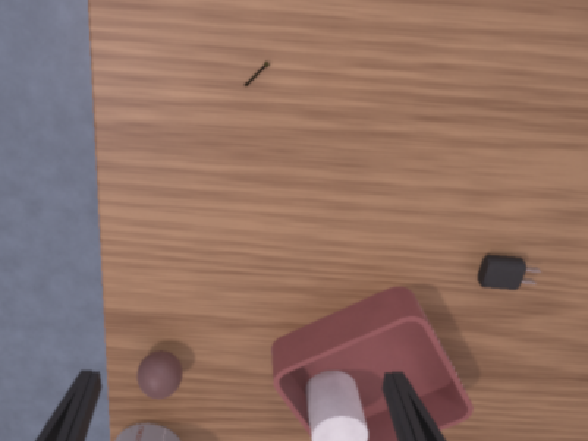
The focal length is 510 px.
25 inches — is the ball seen at [160, 374] closer than that to the camera? Yes
Next, the distance between the charger seen at [503, 273] and the ball seen at [160, 374]. Measure in inches. 12.5 inches
the camera and the tray seen at [371, 365] more than 10 inches apart? Yes
What's the distance between the cylinder seen at [336, 413] and the tray seen at [371, 365]? Measure in inches. 2.7 inches
What is the distance between the camera and the charger seen at [503, 273]? Measure in inches. 18.3 inches
Where along the depth axis is point [97, 409], counting from the camera? Measure in inches. 59.3 inches
